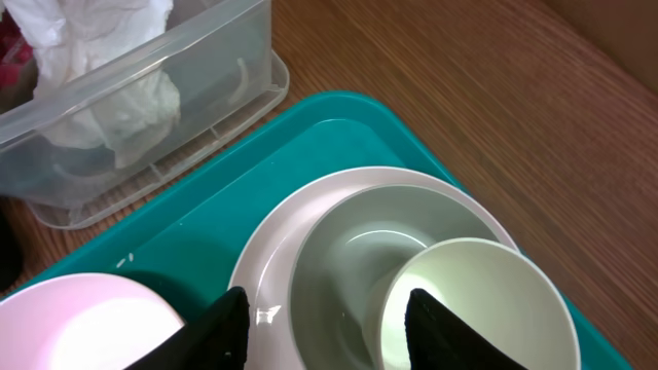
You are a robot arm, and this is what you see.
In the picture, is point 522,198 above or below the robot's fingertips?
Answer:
above
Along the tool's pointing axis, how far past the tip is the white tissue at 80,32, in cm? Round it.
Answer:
16 cm
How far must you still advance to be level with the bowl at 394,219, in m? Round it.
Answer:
0.10 m
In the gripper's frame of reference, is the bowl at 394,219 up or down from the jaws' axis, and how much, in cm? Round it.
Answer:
down: 3 cm
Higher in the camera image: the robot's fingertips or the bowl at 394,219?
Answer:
the bowl at 394,219
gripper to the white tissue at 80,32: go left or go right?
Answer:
left
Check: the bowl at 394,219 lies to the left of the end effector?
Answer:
nope
